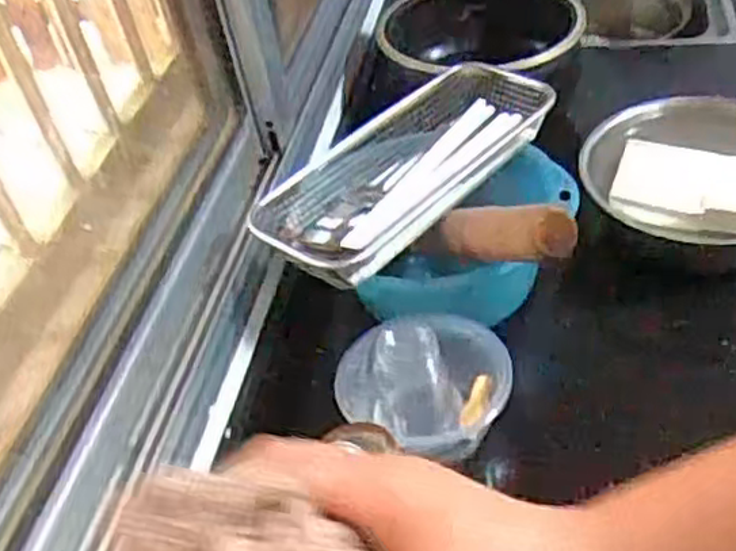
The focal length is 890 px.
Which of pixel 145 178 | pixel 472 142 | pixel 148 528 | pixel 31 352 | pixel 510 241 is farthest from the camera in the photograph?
pixel 145 178

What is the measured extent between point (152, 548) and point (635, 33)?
1347mm

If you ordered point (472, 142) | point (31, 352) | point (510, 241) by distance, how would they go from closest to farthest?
point (510, 241) < point (31, 352) < point (472, 142)

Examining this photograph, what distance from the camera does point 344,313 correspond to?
31.62 inches

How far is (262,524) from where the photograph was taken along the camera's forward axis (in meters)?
0.30

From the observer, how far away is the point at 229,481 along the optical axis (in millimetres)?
311

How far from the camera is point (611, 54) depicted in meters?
1.24

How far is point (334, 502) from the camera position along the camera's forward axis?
1.016 feet

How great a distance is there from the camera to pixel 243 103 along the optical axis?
0.84 metres

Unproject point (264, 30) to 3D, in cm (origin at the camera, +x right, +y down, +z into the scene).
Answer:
(-9.2, -22.6, 83.9)

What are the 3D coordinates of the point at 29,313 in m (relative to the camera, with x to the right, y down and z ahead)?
(-0.261, 0.030, 0.744)

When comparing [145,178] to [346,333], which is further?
[145,178]

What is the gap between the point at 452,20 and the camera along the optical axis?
1058 mm

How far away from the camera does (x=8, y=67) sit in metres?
0.81

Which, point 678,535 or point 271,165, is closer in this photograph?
point 678,535

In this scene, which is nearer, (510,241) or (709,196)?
(510,241)

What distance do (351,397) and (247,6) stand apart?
0.36 m

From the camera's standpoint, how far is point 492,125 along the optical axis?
2.694ft

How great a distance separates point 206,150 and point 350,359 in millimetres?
223

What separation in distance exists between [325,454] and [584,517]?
97 millimetres

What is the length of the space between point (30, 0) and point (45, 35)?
0.115ft

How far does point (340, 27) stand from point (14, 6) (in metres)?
0.85

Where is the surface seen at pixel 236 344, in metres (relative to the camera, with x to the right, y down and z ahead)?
(-0.103, 0.056, 0.741)
